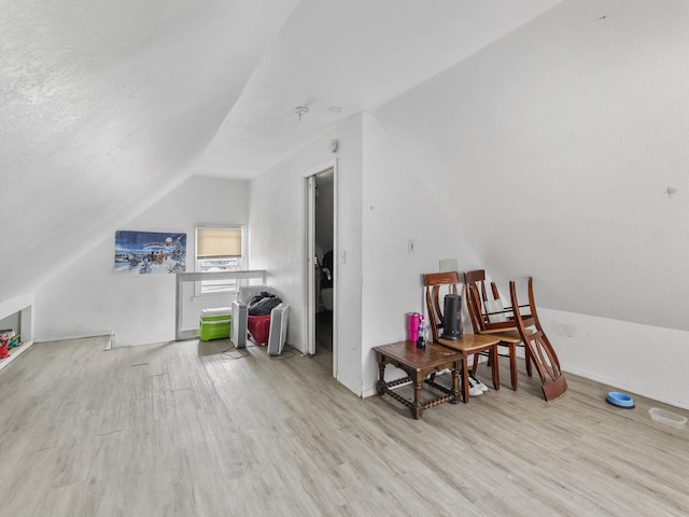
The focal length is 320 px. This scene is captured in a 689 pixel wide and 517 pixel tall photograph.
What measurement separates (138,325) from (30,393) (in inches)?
83.0

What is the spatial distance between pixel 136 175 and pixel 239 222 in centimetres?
334

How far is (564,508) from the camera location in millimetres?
1593

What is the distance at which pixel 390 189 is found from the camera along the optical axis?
2885 mm

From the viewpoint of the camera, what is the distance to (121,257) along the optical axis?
4.67 m

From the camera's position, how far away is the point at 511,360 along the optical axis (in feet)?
9.62

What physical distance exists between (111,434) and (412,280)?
8.43ft

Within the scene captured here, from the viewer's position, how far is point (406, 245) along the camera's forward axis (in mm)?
2980

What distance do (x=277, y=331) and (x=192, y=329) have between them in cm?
154

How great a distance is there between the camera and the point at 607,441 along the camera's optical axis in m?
2.15

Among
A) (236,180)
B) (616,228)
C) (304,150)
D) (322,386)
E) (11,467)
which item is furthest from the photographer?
(236,180)

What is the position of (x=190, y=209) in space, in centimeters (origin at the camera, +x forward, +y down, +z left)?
(516, -78, 246)

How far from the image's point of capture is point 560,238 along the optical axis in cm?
261

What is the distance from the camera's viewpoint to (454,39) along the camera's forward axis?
177 cm

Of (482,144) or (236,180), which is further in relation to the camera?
(236,180)

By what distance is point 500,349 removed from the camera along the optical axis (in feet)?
12.4

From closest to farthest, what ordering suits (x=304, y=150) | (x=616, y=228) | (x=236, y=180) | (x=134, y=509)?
(x=134, y=509), (x=616, y=228), (x=304, y=150), (x=236, y=180)

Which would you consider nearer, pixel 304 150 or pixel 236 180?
pixel 304 150

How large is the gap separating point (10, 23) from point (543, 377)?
11.3ft

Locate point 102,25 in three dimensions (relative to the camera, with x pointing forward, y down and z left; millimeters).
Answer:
(688, -496, 515)

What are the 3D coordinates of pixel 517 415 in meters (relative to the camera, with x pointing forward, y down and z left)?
(2.48, 1.20, -1.33)

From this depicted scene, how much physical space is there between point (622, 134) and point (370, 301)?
1.95 meters

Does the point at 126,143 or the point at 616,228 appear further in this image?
the point at 616,228
